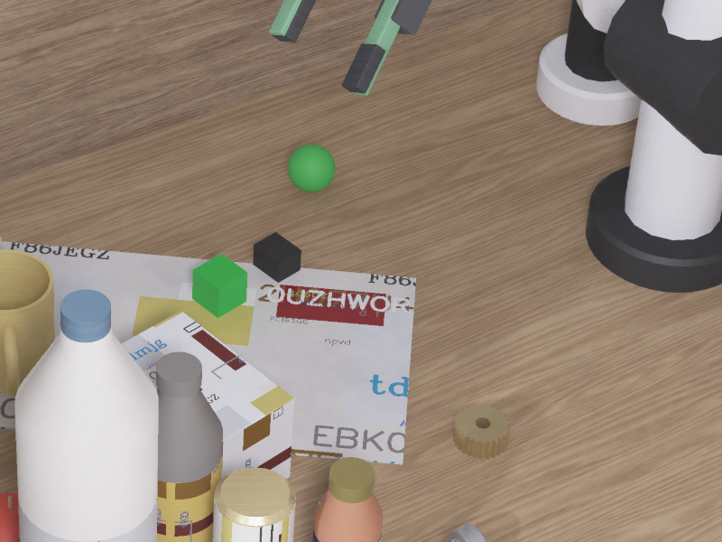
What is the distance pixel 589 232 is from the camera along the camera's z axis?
6.695 feet

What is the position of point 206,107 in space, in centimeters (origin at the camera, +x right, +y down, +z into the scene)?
(-21.8, -23.0, 353.0)

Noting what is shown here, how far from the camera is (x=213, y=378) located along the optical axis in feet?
5.857

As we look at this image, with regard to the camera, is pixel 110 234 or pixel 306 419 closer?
pixel 306 419

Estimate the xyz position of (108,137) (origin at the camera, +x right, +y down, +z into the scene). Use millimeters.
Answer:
(-348, -184, 3463)

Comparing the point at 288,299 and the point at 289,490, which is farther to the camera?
the point at 288,299

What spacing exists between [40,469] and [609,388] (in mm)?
553

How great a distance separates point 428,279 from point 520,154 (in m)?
0.189

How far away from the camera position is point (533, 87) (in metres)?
2.216

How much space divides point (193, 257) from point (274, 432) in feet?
0.895

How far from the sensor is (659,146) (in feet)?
6.435

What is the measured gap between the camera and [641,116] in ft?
6.466

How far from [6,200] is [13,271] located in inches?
6.94

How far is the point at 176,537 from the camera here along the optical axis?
1693 millimetres

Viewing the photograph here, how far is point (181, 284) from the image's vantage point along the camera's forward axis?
1.982m

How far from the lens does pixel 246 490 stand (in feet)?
5.348

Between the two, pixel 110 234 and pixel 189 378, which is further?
pixel 110 234
